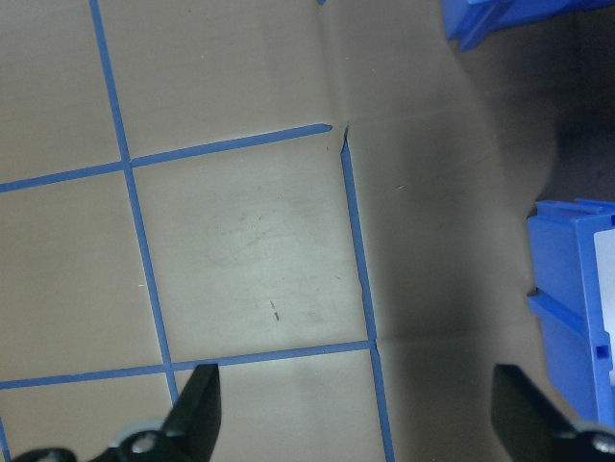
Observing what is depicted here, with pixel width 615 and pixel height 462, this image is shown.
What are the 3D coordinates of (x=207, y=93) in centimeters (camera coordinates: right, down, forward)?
(-11.1, -14.6, 47.3)

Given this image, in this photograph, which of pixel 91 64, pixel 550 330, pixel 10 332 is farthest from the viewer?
pixel 10 332

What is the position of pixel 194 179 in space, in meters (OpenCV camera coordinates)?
(-0.128, -0.057, 0.487)

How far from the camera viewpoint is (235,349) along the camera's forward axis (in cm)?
50.7

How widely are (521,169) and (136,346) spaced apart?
0.464 m

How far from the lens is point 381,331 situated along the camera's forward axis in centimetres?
48.3

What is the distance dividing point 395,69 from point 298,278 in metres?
0.239

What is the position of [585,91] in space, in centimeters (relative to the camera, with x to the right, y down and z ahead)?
(26.4, -13.4, 42.7)

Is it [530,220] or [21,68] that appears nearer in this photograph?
[530,220]

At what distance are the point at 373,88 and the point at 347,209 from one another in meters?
0.126

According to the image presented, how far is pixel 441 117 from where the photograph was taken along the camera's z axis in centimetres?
44.7

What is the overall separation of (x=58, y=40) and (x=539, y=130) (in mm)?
516

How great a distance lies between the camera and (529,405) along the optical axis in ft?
0.376

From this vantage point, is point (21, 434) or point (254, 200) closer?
point (254, 200)

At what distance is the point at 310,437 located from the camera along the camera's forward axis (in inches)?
20.05

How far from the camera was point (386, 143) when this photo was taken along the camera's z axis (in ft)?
1.498

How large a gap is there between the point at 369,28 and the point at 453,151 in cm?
14.9

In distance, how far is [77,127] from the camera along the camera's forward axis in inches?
19.52

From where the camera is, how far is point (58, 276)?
523mm

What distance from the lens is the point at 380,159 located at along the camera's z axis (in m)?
0.459

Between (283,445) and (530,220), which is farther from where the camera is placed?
(283,445)

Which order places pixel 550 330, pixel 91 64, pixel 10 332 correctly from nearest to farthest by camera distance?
pixel 550 330 → pixel 91 64 → pixel 10 332

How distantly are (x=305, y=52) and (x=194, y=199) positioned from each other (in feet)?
0.640
